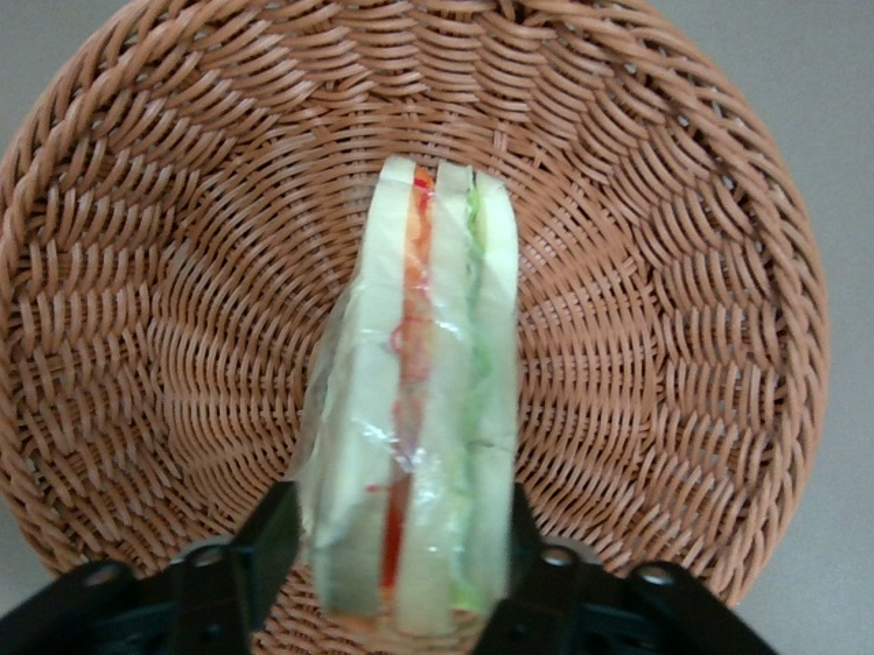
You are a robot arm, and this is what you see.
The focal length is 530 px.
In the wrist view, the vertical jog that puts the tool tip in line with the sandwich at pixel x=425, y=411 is 0.04m up.
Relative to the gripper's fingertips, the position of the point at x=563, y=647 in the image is lower.
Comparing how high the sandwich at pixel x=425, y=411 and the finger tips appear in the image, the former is higher.
